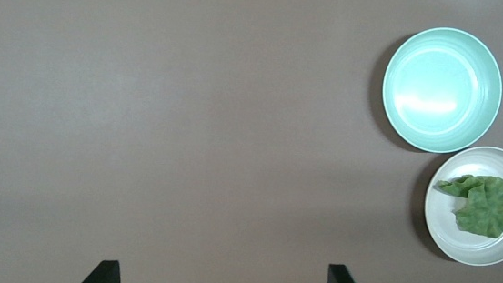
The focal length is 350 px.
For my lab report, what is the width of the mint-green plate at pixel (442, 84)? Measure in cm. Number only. 19.4
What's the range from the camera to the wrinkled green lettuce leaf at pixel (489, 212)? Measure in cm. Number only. 58.4
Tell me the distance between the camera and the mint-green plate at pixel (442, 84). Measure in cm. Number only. 57.7
